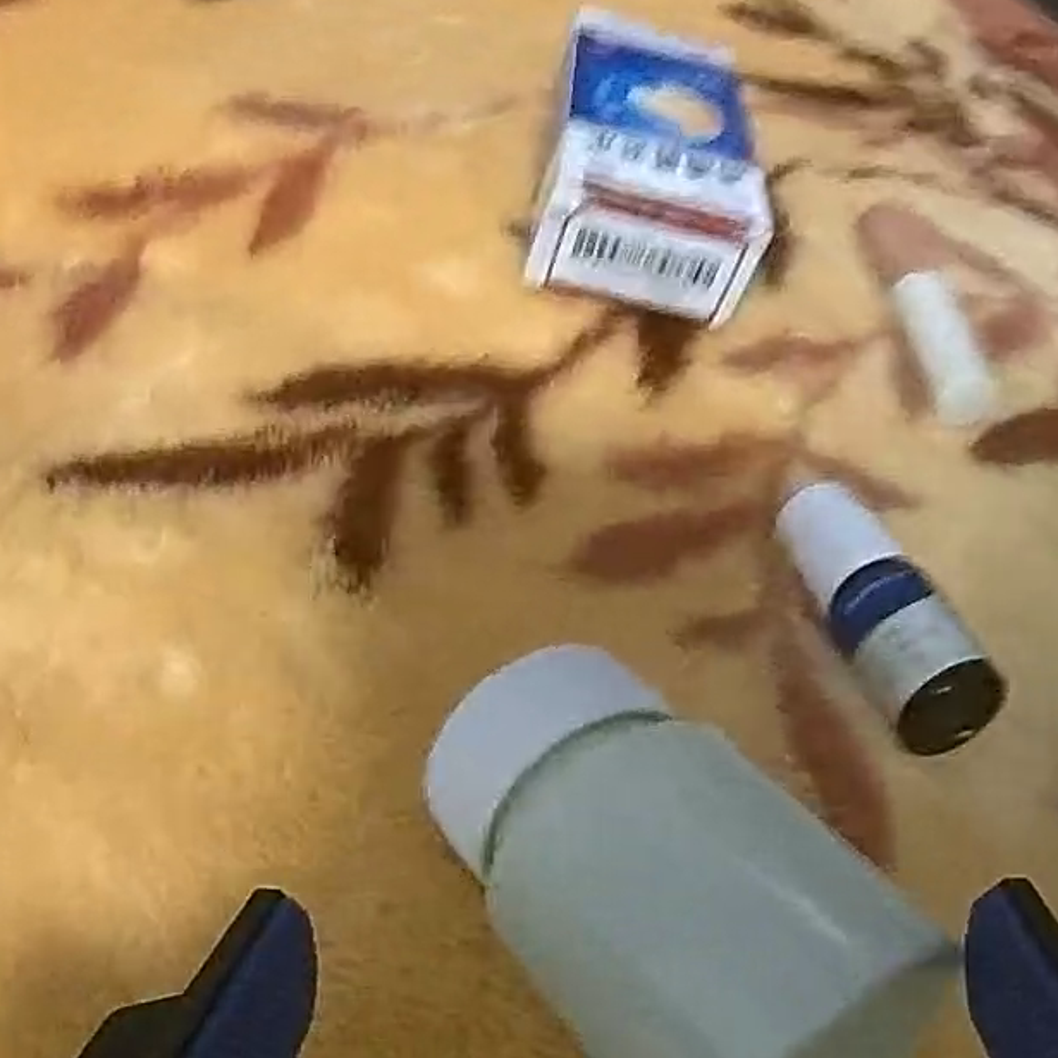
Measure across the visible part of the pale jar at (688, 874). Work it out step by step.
Real size ≈ 3.7 cm
Edges: (557, 1011), (776, 783)
Apparent size = √((776 − 557)² + (1011 − 783)²) = 316 px
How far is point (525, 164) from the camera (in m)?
0.274
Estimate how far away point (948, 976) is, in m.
0.115
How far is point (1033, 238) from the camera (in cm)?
35.6
